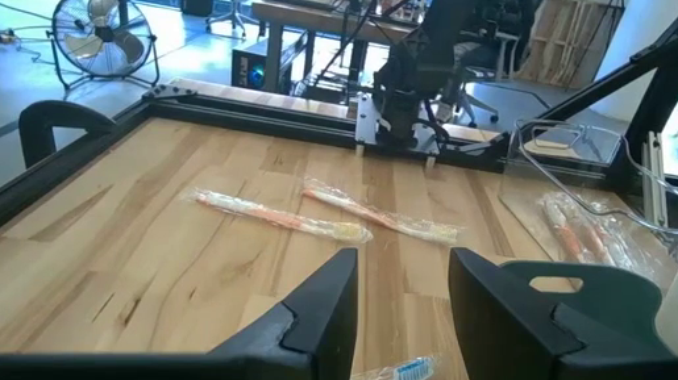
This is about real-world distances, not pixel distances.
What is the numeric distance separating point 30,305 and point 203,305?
11.9 cm

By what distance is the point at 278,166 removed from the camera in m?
0.563

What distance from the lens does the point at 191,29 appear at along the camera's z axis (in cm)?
414.1

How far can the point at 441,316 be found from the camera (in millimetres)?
367

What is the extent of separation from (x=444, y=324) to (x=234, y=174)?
30.6cm

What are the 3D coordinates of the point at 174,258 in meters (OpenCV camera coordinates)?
(-0.144, 0.060, 0.388)

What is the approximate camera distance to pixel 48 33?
139.34 inches

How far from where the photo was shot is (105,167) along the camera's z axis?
1.645 feet

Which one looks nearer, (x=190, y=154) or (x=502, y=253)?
(x=502, y=253)

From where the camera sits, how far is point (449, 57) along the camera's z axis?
1.803 feet

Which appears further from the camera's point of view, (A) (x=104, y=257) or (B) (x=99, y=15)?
(B) (x=99, y=15)

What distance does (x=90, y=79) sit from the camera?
9.969 ft

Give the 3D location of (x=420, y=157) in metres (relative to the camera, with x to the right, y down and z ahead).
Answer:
(0.123, -0.049, 0.631)

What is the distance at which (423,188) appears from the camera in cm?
56.4

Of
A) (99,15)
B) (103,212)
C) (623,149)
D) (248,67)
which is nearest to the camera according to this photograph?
(103,212)

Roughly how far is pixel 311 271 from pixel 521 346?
33.8 centimetres

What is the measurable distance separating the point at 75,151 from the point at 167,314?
274 mm

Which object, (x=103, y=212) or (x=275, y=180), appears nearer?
(x=103, y=212)

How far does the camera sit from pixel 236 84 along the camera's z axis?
253.4cm

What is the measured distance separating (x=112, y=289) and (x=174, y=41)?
3.868 meters

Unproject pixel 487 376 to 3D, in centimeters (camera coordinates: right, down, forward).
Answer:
(2.8, 3.6, 7.9)

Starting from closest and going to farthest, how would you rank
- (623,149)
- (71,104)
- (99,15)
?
(71,104), (623,149), (99,15)

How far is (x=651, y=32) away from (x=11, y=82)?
4.905 m
